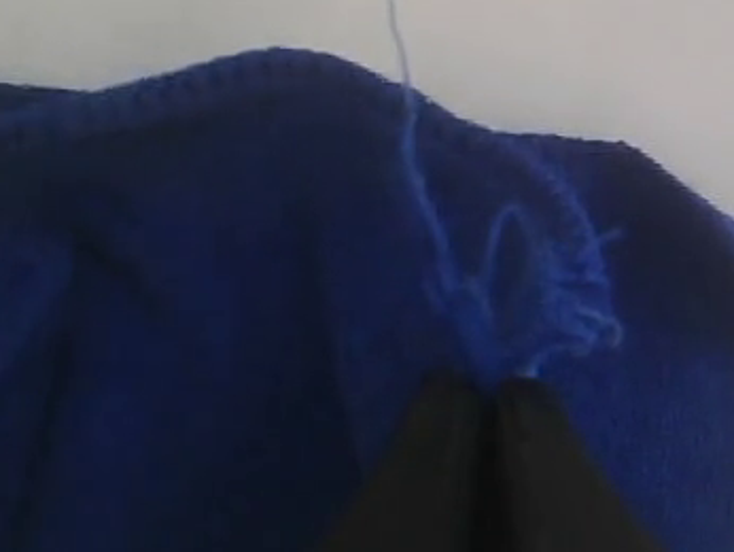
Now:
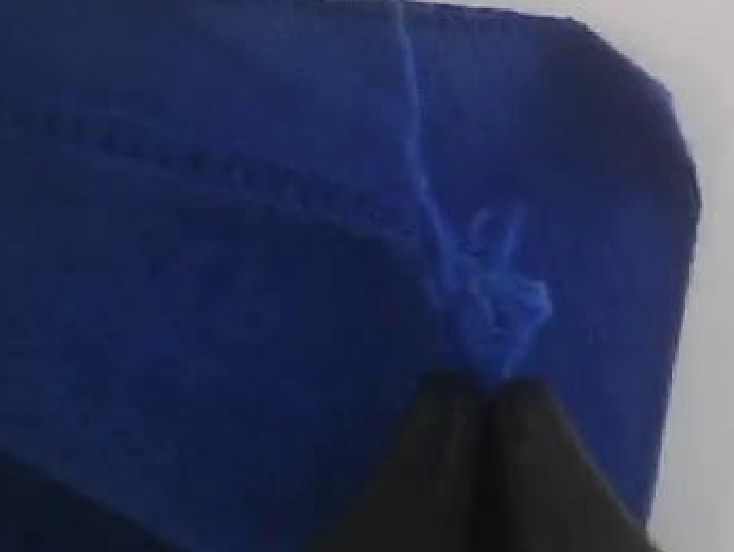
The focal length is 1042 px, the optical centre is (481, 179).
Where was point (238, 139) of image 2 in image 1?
[255, 285]
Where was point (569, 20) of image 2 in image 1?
[621, 143]
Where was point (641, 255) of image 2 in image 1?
[721, 406]
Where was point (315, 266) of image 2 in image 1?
[343, 431]
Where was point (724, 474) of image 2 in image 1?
out of view
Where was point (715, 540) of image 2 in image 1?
out of view
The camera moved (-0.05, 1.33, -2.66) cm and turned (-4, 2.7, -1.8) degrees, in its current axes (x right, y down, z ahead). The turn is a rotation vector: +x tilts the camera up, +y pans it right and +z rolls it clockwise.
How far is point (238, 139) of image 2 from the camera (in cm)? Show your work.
Same point in image 1: (255, 285)
Lens distortion: small
Corrected for the turn = (255, 285) rotated by (4, -2.7, 1.8) degrees = (202, 205)
Shift in y = 205 - 139 = 66 px
Pixels from centre = 205 - 179 = 26 px
Depth = (focal length * move down - pixels from centre * move ahead) / shift = (1042 * 1.33 - 26 * (-2.66)) / 66 = (1385.86 - (-69.16)) / 66 = 1455.02 / 66 = 22.0 cm
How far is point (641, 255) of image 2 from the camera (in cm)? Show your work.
Same point in image 1: (721, 406)
Lens distortion: small
Corrected for the turn = (721, 406) rotated by (4, -2.7, 1.8) degrees = (661, 336)
Shift in y = 336 - 255 = 81 px
Pixels from centre = 336 - 179 = 157 px
Depth = (focal length * move down - pixels from centre * move ahead) / shift = (1042 * 1.33 - 157 * (-2.66)) / 81 = (1385.86 - (-417.62)) / 81 = 1803.48 / 81 = 22.3 cm
